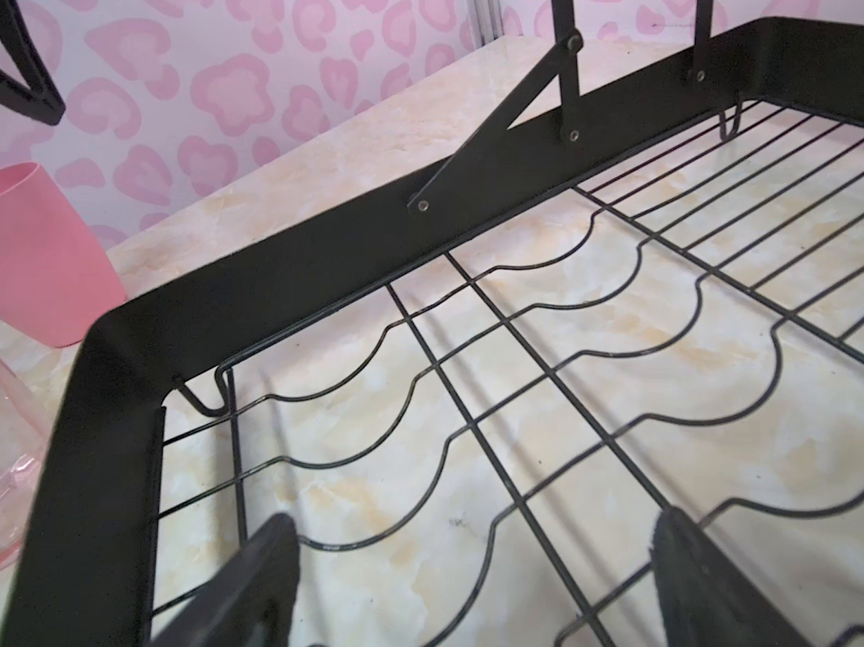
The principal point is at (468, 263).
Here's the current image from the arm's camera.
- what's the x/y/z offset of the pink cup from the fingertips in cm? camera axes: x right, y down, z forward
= (-27.9, -7.4, 18.0)
